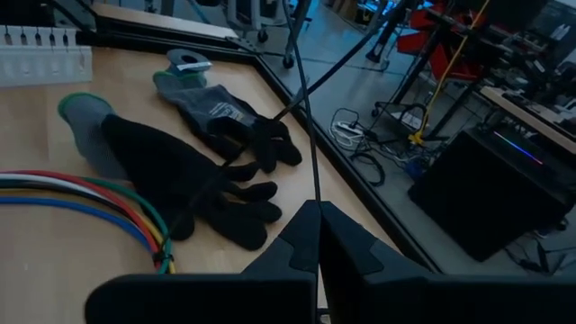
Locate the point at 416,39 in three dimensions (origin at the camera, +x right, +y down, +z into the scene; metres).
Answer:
(1.480, -1.446, 3.432)

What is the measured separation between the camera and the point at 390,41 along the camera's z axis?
159.00 inches

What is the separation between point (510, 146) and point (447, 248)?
765 mm

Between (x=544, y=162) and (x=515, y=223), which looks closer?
(x=515, y=223)

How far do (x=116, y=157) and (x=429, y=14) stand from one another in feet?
8.166

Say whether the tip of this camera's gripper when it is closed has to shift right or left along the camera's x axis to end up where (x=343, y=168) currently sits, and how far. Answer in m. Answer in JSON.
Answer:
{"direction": "right", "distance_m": 0.068}

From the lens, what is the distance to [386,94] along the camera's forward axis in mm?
3367

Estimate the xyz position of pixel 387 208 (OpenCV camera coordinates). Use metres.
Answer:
(0.132, 0.064, 0.400)

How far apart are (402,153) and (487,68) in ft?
2.690

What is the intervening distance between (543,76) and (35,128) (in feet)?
8.695

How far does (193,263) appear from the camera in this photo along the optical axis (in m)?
0.261

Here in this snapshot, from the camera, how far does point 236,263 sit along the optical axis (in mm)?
277

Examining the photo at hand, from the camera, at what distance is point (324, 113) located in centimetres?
241.1

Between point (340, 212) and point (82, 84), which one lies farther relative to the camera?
point (82, 84)

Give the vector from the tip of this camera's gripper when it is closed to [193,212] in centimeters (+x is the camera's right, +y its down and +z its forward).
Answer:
(-10.8, 3.3, 18.2)

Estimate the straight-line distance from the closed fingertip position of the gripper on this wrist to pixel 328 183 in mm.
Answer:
317

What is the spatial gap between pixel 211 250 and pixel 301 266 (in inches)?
9.42

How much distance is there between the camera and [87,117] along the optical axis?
0.258 m

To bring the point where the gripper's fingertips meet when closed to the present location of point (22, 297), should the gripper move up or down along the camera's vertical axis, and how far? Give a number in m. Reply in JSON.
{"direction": "down", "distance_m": 0.075}

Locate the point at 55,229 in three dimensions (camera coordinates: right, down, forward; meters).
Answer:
(-0.194, 0.056, 0.238)

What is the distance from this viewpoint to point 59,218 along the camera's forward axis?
245 millimetres

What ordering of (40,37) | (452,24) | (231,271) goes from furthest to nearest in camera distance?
(452,24)
(40,37)
(231,271)

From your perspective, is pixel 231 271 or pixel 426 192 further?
pixel 426 192

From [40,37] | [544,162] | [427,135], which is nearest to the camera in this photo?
[40,37]

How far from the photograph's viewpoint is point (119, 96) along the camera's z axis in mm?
389

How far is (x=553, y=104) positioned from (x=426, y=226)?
1.314m

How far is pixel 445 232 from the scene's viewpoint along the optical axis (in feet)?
6.065
